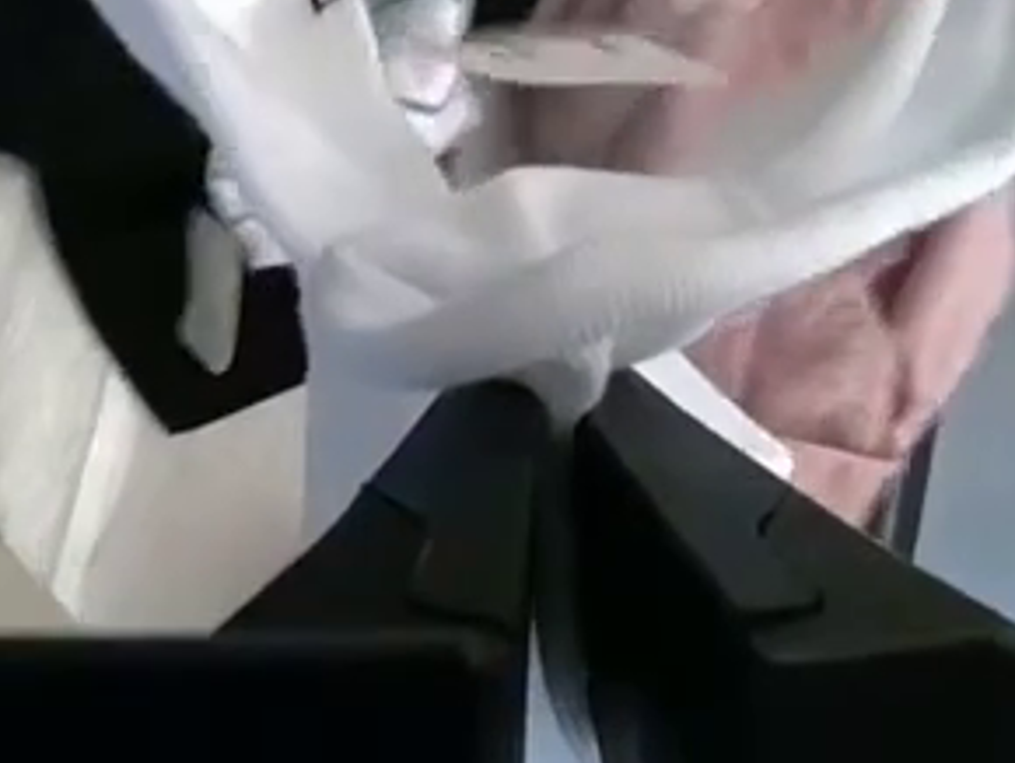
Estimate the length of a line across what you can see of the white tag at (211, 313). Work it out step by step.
Actual size: about 5.2 cm
Edges: (207, 368), (219, 222)
Size in pixels = sqrt((219 - 207)^2 + (368 - 222)^2) = 146 px
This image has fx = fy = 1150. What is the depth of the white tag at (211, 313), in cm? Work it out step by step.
Distance from the camera = focal length * actual size / size in pixels = 1150 * 5.2 / 146 = 41.0 cm
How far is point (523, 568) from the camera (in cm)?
6.6
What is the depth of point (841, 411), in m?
0.434
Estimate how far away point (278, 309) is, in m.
0.417
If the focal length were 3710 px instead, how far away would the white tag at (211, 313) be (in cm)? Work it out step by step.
Distance from the camera = focal length * actual size / size in pixels = 3710 * 5.2 / 146 = 132.1 cm
